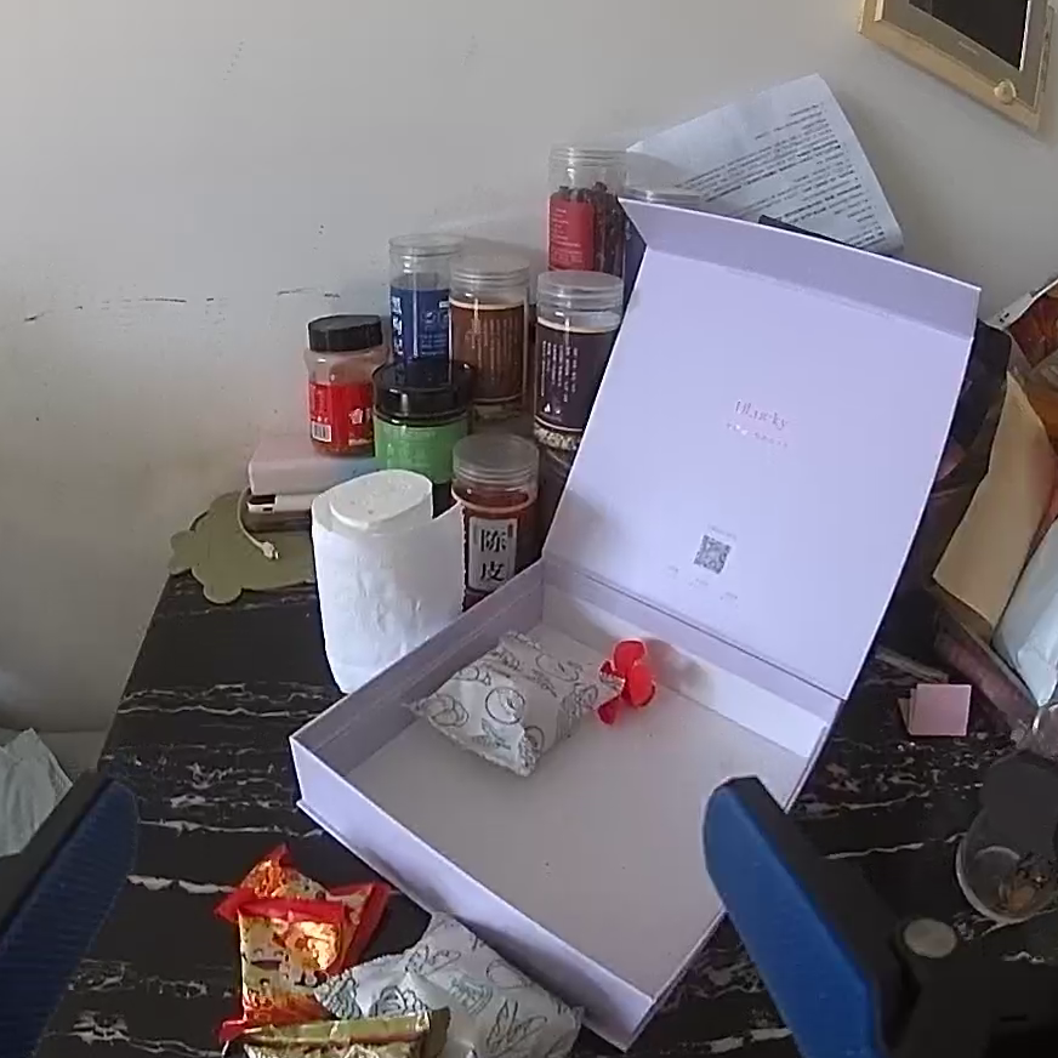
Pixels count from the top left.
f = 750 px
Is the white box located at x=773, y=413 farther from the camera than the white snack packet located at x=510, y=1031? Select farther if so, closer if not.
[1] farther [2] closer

[1]

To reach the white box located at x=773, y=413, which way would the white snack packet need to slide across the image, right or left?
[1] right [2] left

[1]

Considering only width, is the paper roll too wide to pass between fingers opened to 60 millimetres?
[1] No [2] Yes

[2]

